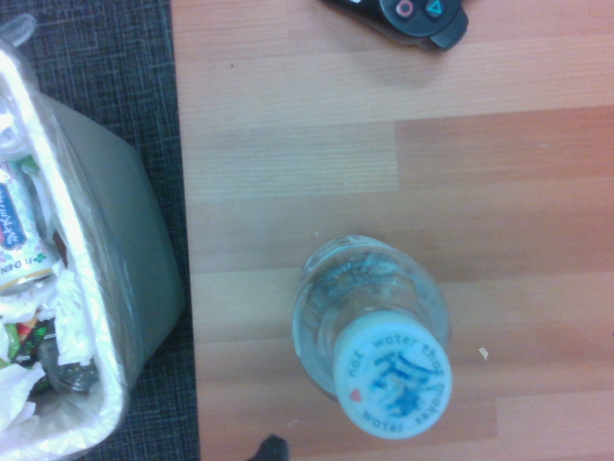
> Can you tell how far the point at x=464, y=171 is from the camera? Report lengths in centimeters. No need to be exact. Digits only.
37
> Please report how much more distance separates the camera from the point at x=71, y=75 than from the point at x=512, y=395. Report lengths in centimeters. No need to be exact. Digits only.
44
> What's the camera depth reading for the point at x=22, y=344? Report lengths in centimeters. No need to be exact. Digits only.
53
